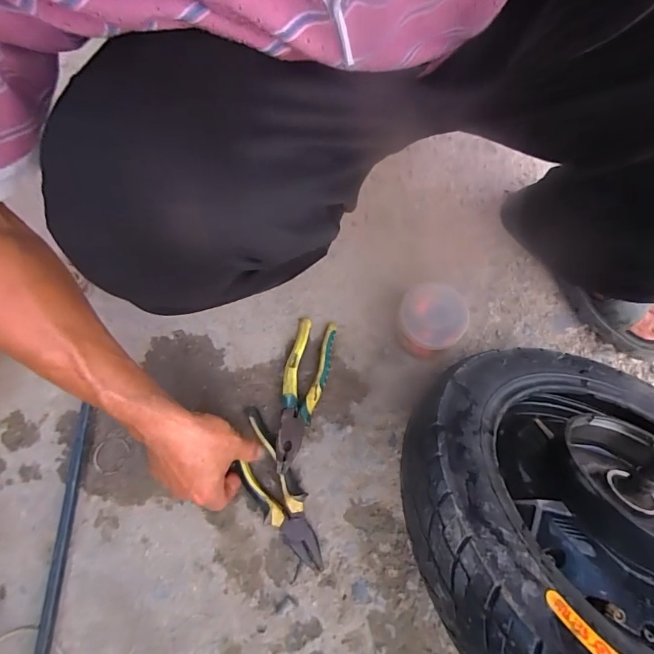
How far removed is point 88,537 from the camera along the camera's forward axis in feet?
1.561

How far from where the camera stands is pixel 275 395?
529 millimetres

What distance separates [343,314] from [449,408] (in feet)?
0.747

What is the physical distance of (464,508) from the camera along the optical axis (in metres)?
0.294

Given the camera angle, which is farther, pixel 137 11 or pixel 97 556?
pixel 97 556

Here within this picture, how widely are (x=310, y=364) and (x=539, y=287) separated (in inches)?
13.60

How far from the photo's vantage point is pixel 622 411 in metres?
0.430

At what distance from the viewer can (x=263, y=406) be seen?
20.65 inches

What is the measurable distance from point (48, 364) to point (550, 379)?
1.567ft

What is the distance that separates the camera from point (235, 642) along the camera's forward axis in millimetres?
442

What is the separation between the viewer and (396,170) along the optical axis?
0.658 meters

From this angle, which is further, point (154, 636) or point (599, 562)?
point (154, 636)

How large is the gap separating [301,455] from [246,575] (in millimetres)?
141

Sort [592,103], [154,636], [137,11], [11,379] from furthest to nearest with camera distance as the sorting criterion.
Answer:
[11,379], [154,636], [592,103], [137,11]

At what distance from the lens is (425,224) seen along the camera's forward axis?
63.1 centimetres

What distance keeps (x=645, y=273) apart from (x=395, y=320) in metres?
0.276

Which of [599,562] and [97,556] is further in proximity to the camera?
[97,556]

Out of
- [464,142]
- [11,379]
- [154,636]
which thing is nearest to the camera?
[154,636]

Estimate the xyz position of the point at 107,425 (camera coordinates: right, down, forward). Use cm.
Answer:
(-27.7, 12.3, 51.6)

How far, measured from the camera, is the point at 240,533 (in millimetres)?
475

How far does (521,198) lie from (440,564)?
491mm

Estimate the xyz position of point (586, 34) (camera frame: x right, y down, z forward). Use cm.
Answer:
(18.5, -20.9, 29.0)

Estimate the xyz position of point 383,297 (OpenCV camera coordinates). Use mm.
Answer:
(79, -41, 567)
